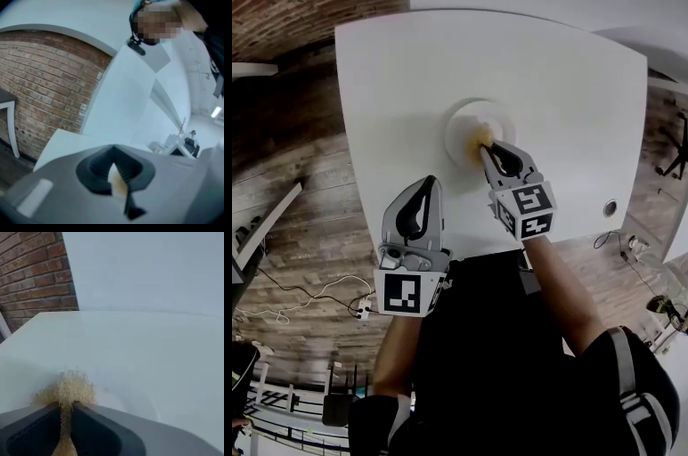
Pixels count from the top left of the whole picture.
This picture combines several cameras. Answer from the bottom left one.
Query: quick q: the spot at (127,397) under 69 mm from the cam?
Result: no
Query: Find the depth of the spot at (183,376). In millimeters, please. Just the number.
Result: 183
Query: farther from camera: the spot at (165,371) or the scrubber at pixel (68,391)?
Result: spot at (165,371)
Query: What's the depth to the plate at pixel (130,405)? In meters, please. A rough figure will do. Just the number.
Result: 0.15
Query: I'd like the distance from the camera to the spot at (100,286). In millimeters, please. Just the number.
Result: 312
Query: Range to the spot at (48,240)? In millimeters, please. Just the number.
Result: 382
